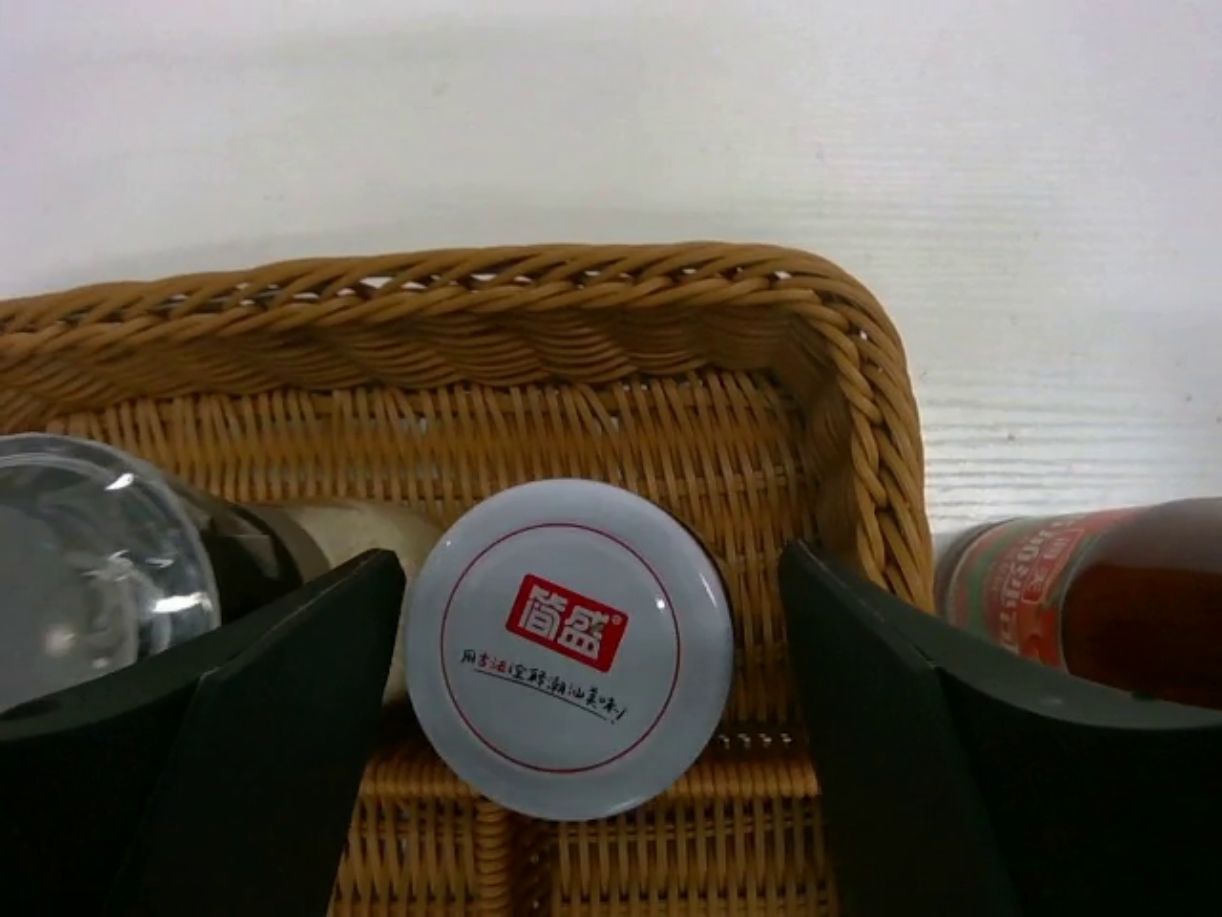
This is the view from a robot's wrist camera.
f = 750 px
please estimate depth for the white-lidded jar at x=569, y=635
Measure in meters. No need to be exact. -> 0.14 meters
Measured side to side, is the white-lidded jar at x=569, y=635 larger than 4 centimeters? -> yes
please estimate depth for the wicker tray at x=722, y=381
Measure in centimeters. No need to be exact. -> 23 centimeters
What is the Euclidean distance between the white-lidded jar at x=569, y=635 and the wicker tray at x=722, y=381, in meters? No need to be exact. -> 0.12 meters
